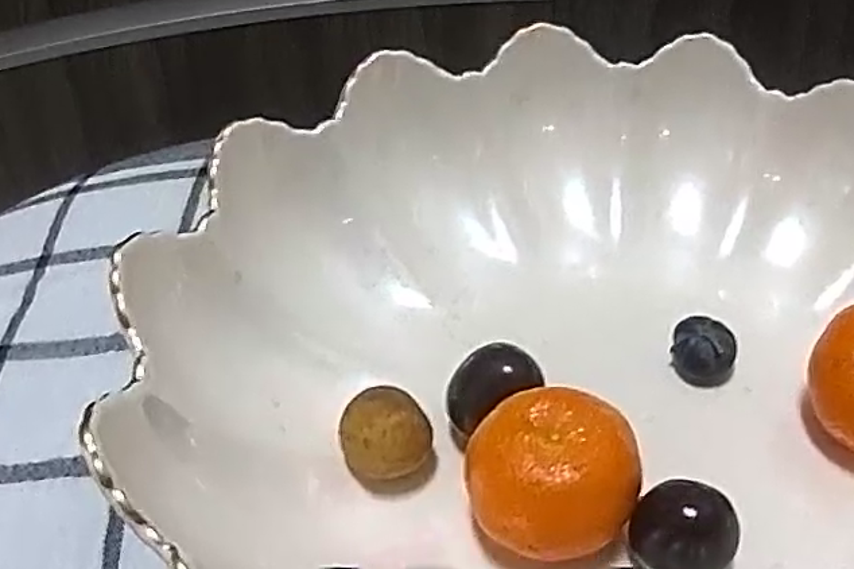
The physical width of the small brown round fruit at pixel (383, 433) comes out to 24 mm.
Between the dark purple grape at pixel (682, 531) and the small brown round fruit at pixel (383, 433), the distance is 80 mm.
